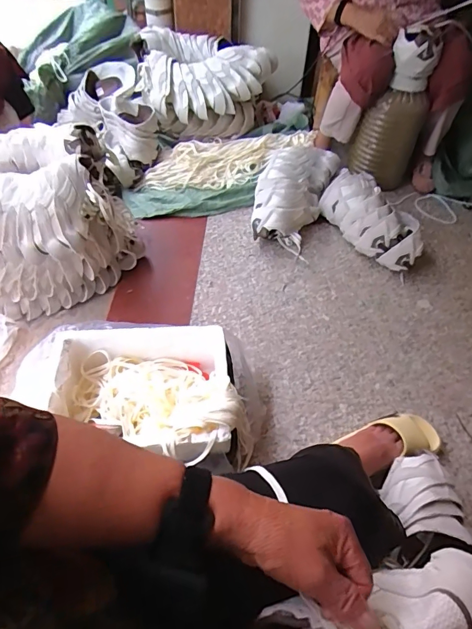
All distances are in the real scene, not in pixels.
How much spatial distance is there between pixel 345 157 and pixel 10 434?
4.660ft

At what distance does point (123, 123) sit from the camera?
1432 mm

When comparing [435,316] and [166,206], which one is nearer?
[435,316]

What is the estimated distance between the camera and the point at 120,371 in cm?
86.6

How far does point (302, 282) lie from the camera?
1.168 m

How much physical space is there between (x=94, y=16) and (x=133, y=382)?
71.67 inches

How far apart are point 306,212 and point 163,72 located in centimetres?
71.3

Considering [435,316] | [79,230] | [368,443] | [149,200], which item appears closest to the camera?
[368,443]

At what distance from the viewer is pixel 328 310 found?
1106 mm

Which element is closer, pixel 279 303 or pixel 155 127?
pixel 279 303

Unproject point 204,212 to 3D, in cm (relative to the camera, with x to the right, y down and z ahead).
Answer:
(-10.3, -33.2, 134.7)

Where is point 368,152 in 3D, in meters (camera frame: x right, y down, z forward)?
(0.428, -0.524, 1.341)

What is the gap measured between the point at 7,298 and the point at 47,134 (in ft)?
1.380

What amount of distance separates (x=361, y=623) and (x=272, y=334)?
0.786 m

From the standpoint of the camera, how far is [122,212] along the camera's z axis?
119.8cm

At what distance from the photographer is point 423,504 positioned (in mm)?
681

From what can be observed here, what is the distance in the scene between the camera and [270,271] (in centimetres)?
118.6

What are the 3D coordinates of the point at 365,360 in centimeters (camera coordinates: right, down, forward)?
(31.6, 11.2, 100.9)

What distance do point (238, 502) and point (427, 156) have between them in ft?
4.685

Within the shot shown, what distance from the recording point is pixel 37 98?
1681 mm

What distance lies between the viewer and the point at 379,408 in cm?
93.3

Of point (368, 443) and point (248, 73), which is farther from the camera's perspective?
point (248, 73)

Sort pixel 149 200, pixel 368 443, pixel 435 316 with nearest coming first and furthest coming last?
pixel 368 443 < pixel 435 316 < pixel 149 200
